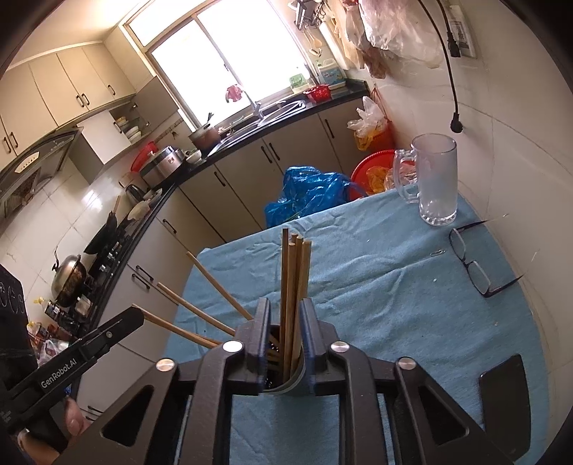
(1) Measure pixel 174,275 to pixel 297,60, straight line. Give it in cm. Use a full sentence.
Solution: distance from pixel 174,275 to pixel 297,60 is roughly 180.4 cm
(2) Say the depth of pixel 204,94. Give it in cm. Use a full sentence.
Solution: Pixel 204,94 is at a depth of 146.0 cm.
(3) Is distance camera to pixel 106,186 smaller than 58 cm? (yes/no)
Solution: No
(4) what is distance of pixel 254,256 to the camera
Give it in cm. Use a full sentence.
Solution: The camera sees pixel 254,256 at a depth of 50.6 cm.
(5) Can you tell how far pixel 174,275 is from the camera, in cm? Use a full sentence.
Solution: Pixel 174,275 is at a depth of 121.6 cm.
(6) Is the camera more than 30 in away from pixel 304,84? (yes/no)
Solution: Yes
